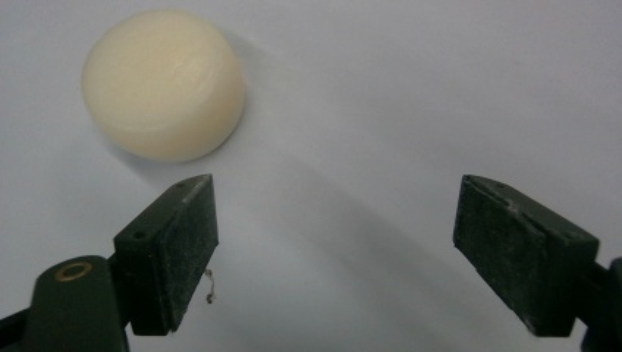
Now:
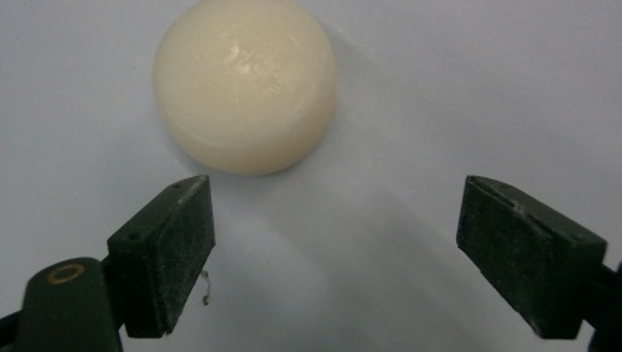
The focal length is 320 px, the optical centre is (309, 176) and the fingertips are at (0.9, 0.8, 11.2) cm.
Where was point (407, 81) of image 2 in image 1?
[309, 73]
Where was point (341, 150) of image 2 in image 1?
[258, 135]
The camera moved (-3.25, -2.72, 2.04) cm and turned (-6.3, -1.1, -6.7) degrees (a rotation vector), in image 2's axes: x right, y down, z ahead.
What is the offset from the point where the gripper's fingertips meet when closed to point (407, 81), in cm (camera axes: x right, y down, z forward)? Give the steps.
Match in image 1: (309, 73)
Lens distortion: small
Corrected for the turn = (309, 73) rotated by (6.3, 1.1, 6.7) degrees = (330, 34)
Parallax in x = 330 - 407 = -77 px
Pixels from centre = 330 - 309 = 21 px
Depth = (focal length · move right - pixels from centre · move ahead) / parallax = (320 · (-3.25) - 21 · 2.04) / (-77) = (-1040 - 42.84) / (-77) = -1082.84 / (-77) = 14.1 cm
Right of the camera = (x - centre x) · depth / focal length = (407 - 309) · 14.1 / 320 = 4.3 cm
Down from the camera = (y - centre y) · depth / focal length = (81 - 176) · 14.1 / 320 = -4.2 cm
From the fingertips = (right, down, depth) - fingertips = (4.3, -4.2, 14.1) - (0.9, 0.8, 11.2) = (3.4, -5.0, 2.9) cm
Is that point where the fingertips would close? no
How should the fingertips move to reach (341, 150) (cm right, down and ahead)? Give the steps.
Match in image 1: (258, 135)
Lens distortion: small
Corrected for the turn = (258, 135) rotated by (6.3, 1.1, 6.7) degrees = (271, 93)
Parallax in x = 271 - 341 = -70 px
Pixels from centre = 271 - 309 = -38 px
Depth = (focal length · move right - pixels from centre · move ahead) / parallax = (320 · (-3.25) - (-38) · 2.04) / (-70) = (-1040 - (-77.52)) / (-70) = -962.48 / (-70) = 13.7 cm
Right of the camera = (x - centre x) · depth / focal length = (341 - 309) · 13.7 / 320 = 1.4 cm
Down from the camera = (y - centre y) · depth / focal length = (150 - 176) · 13.7 / 320 = -1.1 cm
From the fingertips = (right, down, depth) - fingertips = (1.4, -1.1, 13.7) - (0.9, 0.8, 11.2) = (0.5, -1.9, 2.5) cm
Is that point where the fingertips would close? no
